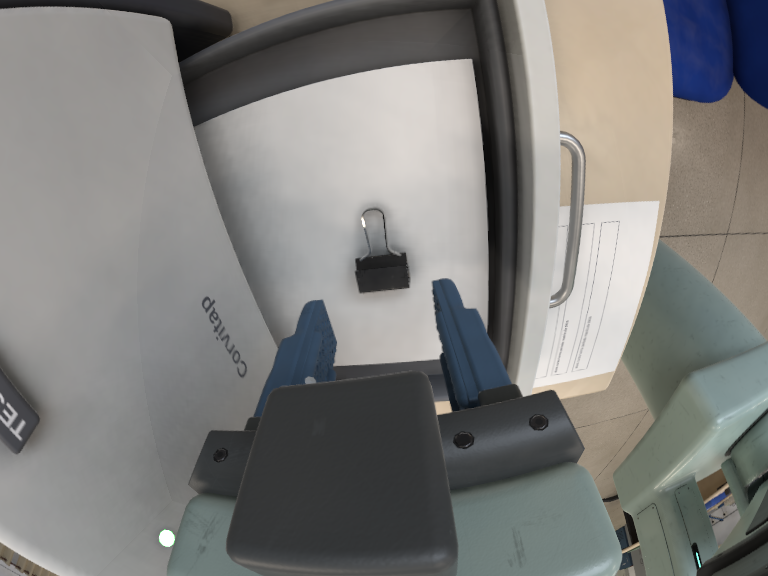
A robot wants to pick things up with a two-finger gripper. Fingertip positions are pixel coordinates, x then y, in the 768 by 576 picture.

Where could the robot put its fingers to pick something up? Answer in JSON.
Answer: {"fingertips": [[327, 263], [437, 254]]}

